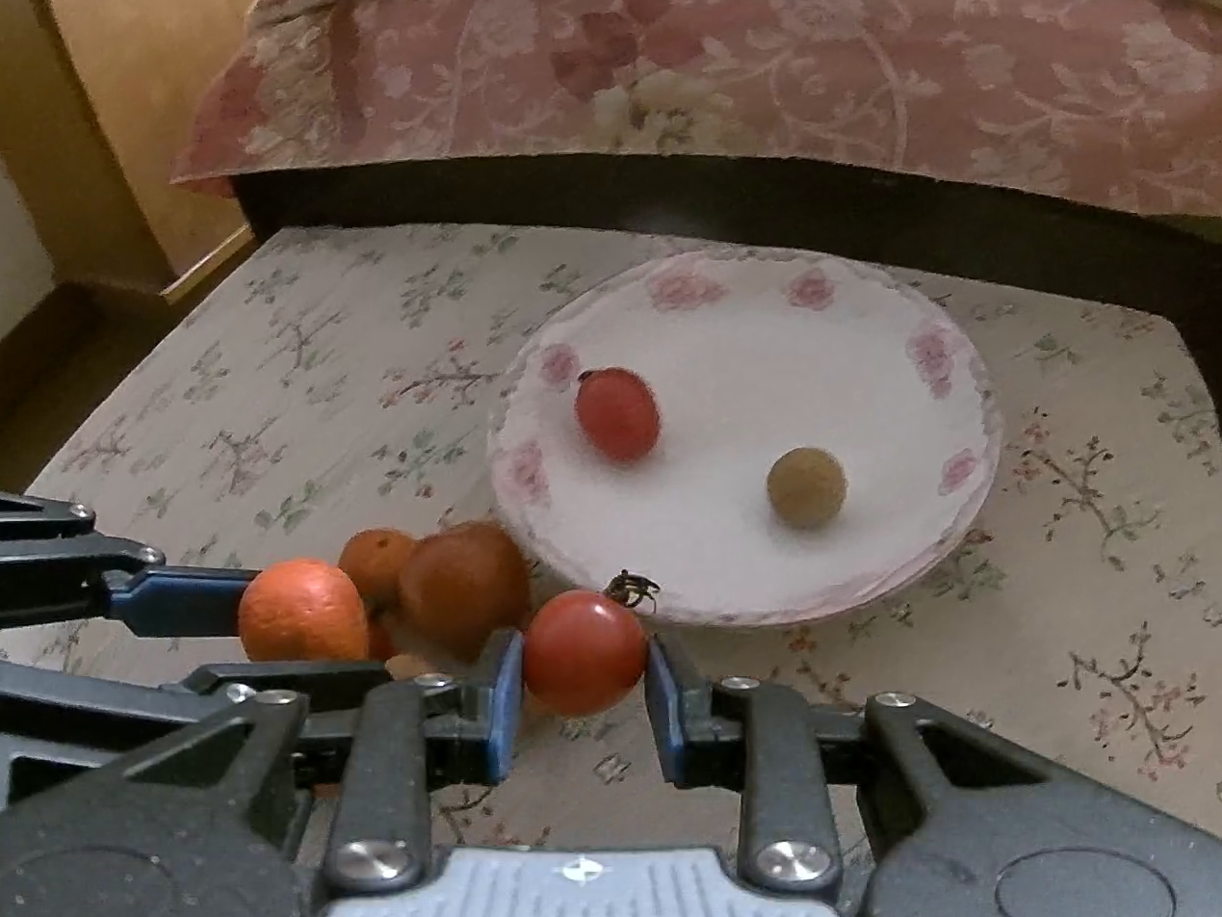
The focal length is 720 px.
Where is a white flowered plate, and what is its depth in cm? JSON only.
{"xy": [764, 353], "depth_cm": 29.2}
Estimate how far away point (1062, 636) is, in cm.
19.2
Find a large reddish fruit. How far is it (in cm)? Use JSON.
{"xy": [586, 648], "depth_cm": 13.8}
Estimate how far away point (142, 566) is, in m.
0.156
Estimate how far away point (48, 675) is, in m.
0.100
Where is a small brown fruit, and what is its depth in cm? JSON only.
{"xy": [806, 484], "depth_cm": 22.5}
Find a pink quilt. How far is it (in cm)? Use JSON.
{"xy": [854, 44], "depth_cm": 26.2}
